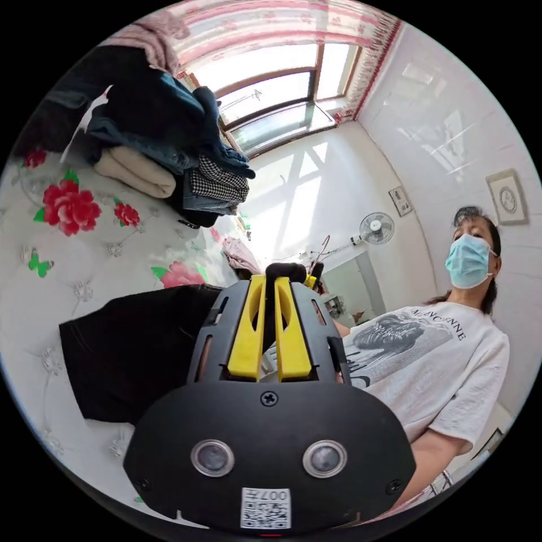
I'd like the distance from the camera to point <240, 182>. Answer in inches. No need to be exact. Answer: approx. 22in
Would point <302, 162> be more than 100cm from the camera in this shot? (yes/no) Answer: yes
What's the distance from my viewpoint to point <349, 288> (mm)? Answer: approx. 2205mm
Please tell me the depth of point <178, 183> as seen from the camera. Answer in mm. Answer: approx. 429mm
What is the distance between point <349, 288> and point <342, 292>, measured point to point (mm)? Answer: approx. 112mm
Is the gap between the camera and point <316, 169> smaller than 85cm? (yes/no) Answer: no
